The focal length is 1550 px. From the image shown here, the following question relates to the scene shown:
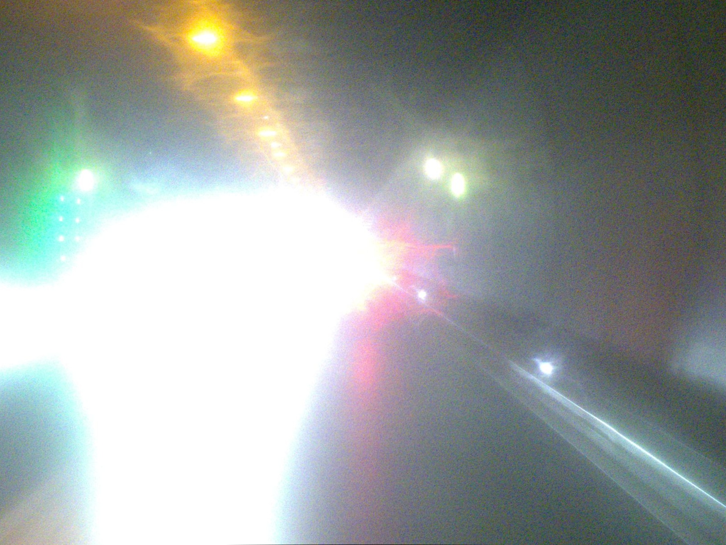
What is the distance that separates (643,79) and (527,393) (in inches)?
177

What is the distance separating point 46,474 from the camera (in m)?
9.01

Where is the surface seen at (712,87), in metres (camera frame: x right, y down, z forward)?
(3.19, -1.67, 14.20)

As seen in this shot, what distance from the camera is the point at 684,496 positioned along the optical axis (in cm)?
925

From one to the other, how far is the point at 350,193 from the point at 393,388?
3.30 m

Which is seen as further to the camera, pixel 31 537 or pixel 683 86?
pixel 683 86

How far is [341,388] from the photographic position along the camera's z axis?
26075 mm

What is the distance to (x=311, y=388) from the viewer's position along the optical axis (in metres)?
26.0

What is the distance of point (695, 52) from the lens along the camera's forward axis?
1531 cm

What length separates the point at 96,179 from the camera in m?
40.5

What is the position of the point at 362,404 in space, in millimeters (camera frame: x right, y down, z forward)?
(-9, 2179, 25872)

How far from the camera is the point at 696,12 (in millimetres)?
14985

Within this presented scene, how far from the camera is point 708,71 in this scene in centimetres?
1477

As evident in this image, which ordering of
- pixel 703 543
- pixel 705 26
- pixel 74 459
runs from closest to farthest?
pixel 703 543
pixel 74 459
pixel 705 26

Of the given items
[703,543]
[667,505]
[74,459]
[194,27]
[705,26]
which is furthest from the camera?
[194,27]

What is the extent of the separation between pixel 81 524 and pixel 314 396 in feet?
56.5

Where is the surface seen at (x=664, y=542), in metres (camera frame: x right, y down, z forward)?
(1.57, 1.39, 8.10)

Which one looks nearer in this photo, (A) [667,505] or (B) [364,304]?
(A) [667,505]

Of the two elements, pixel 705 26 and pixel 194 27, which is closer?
pixel 705 26

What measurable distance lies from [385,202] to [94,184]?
16299mm

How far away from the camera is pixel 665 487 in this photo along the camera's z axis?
9208mm

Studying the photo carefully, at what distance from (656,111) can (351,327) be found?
9587 mm

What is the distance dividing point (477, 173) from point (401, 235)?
14.8 meters
